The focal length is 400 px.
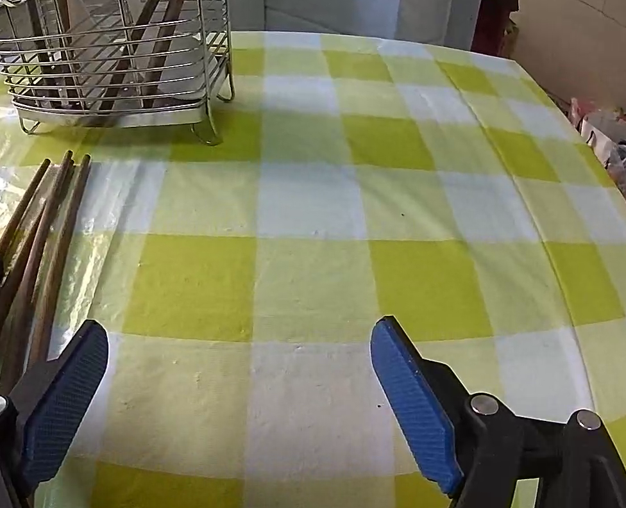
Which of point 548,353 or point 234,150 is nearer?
point 548,353

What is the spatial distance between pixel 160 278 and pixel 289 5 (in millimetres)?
717

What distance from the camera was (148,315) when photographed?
16.4 centimetres

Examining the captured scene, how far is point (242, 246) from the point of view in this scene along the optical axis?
0.635 feet

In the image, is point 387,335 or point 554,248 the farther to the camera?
point 554,248

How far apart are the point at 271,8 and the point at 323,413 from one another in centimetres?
81.4

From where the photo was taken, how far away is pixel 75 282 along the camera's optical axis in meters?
0.168

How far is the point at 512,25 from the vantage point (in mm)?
1748

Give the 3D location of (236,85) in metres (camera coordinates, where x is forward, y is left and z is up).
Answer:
(0.289, 0.057, 0.134)

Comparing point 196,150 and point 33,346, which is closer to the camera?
point 33,346

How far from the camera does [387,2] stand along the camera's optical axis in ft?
1.797

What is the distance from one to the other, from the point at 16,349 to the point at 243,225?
13.0cm

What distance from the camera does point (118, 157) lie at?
22.5 centimetres

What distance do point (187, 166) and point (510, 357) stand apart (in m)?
0.208

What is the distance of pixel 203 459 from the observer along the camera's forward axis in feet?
0.429

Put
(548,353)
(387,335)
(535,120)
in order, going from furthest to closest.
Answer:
(535,120)
(548,353)
(387,335)

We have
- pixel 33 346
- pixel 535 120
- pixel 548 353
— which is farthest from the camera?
pixel 535 120

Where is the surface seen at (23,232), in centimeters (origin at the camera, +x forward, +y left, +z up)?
(18.0, 16.2, 1.0)

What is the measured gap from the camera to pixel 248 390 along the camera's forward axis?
0.151m

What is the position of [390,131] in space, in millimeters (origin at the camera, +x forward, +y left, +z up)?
(268, -57, 85)

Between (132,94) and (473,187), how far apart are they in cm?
22.2

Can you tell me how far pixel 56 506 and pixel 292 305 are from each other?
13.5 cm

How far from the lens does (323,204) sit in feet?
0.711
